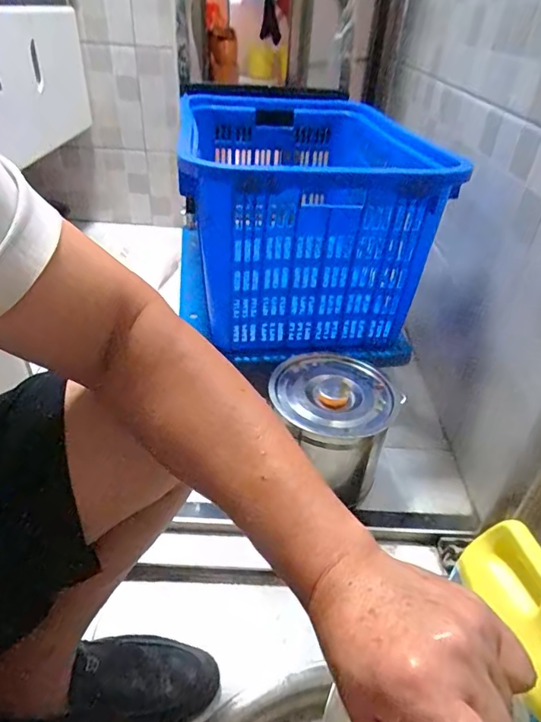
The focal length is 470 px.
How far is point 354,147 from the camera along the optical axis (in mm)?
1098

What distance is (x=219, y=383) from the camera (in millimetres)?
331

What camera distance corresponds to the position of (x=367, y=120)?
103.8 cm

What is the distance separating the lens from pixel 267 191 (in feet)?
2.240

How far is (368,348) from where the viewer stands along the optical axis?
92.8 centimetres

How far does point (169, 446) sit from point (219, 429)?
0.036 metres

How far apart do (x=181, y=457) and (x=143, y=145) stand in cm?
143.9

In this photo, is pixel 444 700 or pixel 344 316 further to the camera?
pixel 344 316

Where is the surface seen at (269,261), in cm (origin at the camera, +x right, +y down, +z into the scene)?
(-0.2, -16.4, 78.3)

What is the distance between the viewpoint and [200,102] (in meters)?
1.141

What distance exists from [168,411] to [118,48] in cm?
139.0

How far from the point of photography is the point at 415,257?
83.8 cm

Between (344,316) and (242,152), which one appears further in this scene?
(242,152)

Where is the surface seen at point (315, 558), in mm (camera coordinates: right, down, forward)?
(27, 117, 281)

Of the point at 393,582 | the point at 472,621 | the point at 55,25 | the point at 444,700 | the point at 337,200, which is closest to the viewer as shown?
the point at 444,700

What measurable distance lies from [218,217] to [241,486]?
1.843ft

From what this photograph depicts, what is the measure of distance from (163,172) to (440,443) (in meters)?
1.207

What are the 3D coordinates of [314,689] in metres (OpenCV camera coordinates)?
(0.046, 0.343, 0.494)

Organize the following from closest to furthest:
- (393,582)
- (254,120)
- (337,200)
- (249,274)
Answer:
(393,582), (337,200), (249,274), (254,120)

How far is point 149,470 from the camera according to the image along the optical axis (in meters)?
0.412

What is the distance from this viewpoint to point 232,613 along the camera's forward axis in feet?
2.296

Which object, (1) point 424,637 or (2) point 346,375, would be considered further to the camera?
(2) point 346,375

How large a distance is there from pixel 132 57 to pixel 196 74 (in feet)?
1.177
